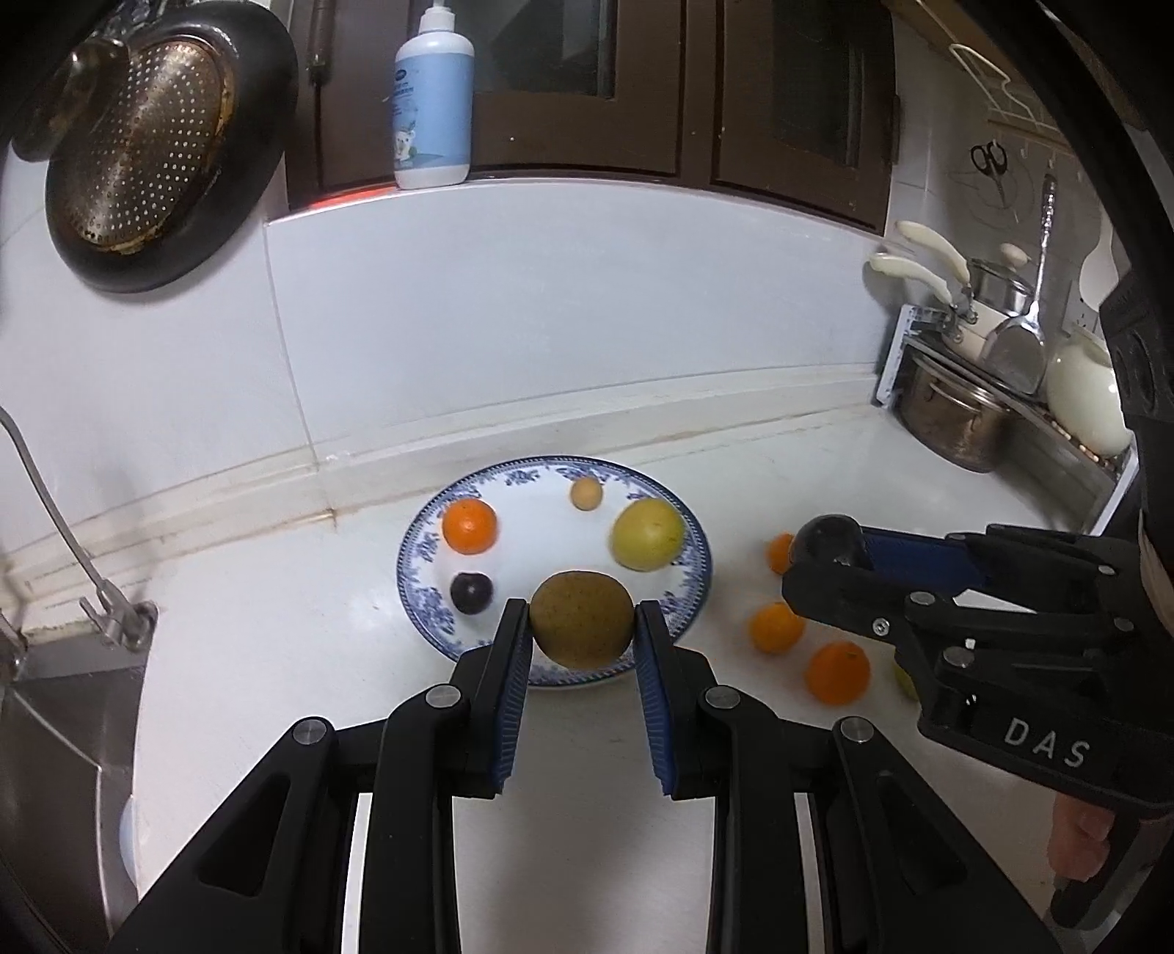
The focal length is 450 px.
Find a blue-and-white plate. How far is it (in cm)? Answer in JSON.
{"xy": [419, 547], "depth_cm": 30.8}
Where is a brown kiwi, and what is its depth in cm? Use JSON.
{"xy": [582, 618], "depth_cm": 11.0}
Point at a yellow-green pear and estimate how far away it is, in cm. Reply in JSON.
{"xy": [648, 534], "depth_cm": 28.6}
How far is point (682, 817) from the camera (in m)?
0.18
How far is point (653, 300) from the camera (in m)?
0.37
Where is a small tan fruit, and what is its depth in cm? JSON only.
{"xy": [585, 492], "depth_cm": 35.2}
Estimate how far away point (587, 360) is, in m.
0.38
